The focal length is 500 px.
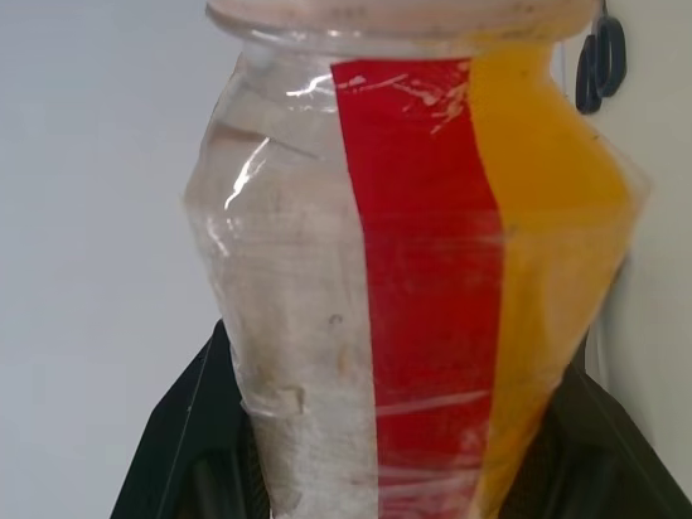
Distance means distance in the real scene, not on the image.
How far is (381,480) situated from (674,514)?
0.036 metres

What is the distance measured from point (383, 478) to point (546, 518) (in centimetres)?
2.3

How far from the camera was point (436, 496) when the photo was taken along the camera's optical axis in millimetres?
66

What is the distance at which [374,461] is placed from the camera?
6.4 cm

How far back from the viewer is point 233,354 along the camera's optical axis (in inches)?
2.63

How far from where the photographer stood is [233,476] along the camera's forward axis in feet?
0.200

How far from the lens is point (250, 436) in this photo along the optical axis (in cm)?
6.4

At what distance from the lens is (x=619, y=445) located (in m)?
0.064

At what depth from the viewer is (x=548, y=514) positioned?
0.066 m

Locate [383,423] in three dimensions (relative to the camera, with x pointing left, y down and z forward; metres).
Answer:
(-0.005, 0.021, 0.062)

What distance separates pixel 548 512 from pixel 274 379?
0.134ft

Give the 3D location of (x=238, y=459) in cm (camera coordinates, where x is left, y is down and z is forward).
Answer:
(1.3, 2.5, 6.1)

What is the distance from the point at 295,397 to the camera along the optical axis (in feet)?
0.204

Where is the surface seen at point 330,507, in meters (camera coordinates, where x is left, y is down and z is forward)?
(0.002, 0.035, 0.068)

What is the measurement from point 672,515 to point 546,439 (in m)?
0.016

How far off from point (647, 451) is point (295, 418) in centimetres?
4.7

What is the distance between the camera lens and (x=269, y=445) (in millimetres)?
65
